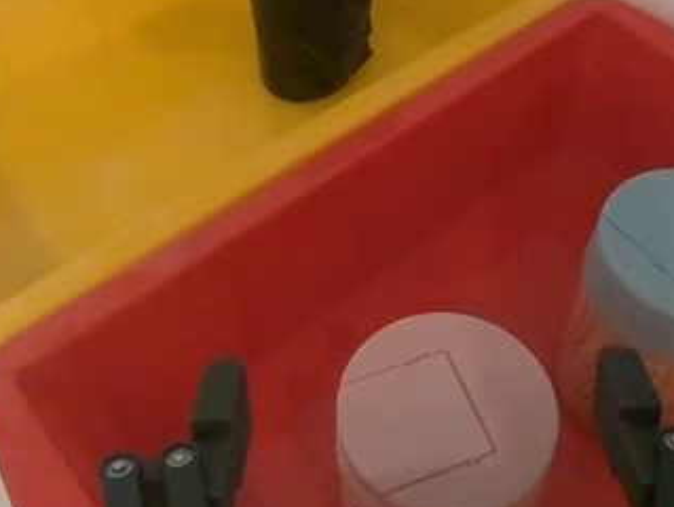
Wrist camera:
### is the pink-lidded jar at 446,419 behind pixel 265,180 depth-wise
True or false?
false

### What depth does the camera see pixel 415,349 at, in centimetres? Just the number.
18.4

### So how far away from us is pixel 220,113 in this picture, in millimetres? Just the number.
344

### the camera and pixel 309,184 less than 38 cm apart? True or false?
true

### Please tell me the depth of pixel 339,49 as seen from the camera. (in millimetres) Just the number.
320

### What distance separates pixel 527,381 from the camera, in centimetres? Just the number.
17.7

